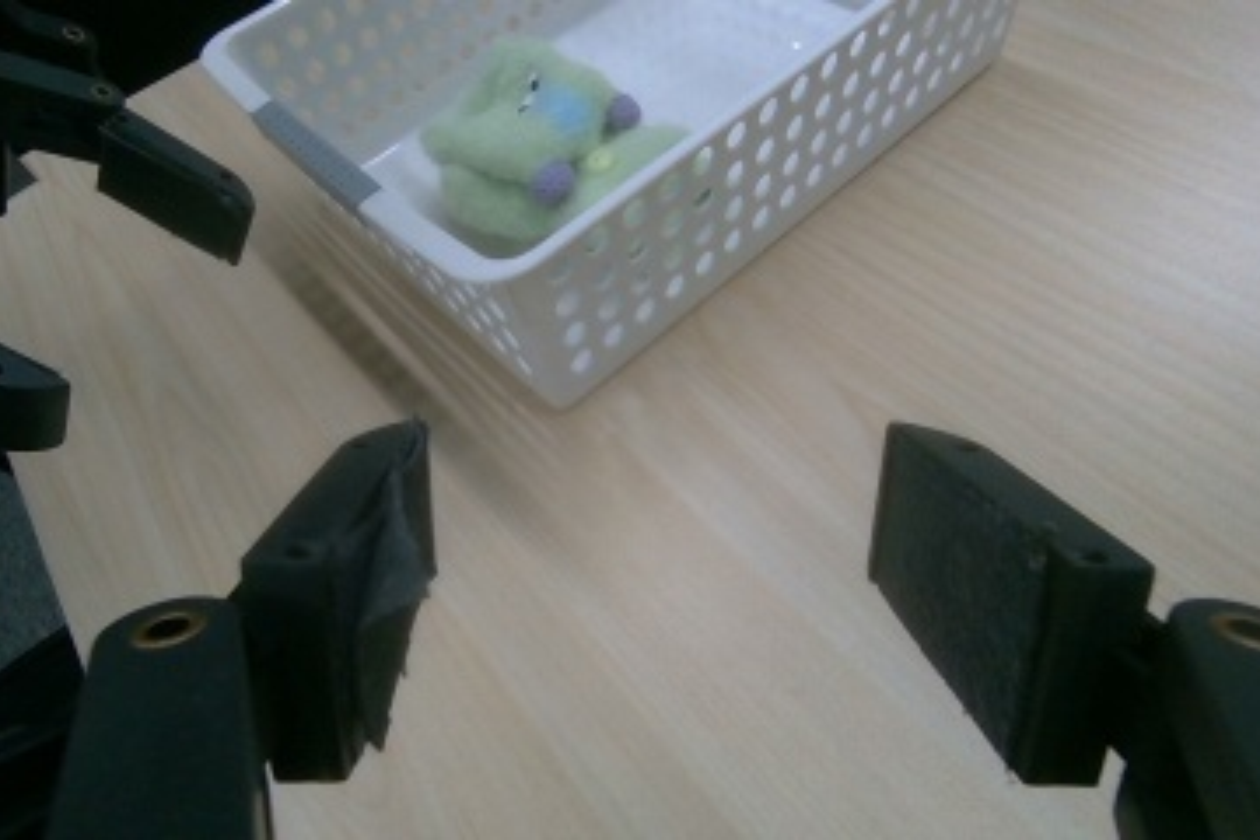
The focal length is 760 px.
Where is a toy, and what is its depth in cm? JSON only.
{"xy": [540, 141], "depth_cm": 29.3}
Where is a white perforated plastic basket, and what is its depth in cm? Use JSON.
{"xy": [799, 82], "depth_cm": 24.3}
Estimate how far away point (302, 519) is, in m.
0.07
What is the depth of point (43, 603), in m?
1.05
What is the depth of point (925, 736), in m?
0.20
